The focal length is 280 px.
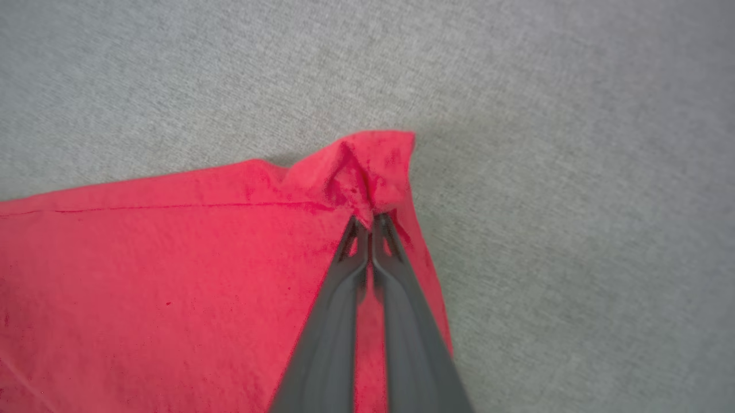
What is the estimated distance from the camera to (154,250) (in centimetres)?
13.7

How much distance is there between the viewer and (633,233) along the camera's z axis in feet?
0.427

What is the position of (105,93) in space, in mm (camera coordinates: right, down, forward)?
(-136, -58, 141)

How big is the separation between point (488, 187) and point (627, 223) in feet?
0.228

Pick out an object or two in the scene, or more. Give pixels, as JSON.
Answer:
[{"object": "red cloth", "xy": [368, 172]}]

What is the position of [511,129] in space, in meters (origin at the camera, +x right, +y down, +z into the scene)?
(0.069, -0.035, 0.131)

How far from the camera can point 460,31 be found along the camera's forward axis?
133mm

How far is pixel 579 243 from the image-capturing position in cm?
13.1

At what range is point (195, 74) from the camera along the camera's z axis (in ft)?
0.454

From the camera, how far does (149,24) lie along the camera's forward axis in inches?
5.49

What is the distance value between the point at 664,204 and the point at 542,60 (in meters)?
0.092

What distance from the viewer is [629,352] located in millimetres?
132

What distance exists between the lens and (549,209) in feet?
0.430

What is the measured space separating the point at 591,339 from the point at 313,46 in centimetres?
19.7

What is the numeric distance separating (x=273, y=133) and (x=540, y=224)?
5.30 inches
